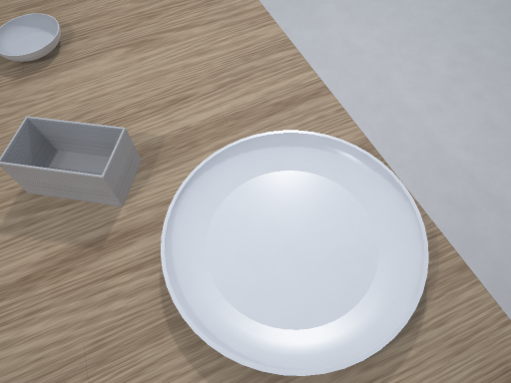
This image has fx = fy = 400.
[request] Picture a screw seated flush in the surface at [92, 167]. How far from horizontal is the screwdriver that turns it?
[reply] Around 90 degrees.
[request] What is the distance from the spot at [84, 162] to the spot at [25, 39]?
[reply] Around 23 centimeters.
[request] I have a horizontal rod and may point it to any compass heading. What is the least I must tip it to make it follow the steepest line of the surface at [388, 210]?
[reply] Around 21 degrees.
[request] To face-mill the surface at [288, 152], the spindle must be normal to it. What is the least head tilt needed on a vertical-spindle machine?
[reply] Around 23 degrees.
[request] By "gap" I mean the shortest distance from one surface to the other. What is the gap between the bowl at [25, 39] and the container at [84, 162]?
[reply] Around 14 centimeters.
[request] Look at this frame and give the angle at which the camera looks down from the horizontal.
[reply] Around 59 degrees.
